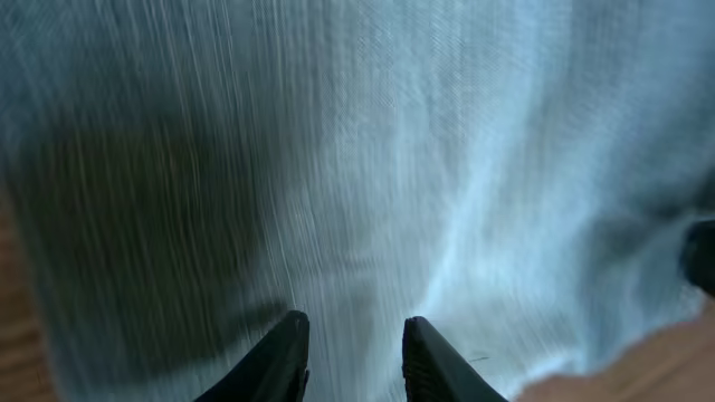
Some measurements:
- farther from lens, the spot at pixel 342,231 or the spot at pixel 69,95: spot at pixel 342,231
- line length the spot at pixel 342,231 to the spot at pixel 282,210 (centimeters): 2.5
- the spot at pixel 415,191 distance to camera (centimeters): 14.6
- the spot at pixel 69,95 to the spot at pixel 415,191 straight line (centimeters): 11.5
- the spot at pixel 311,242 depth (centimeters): 13.6
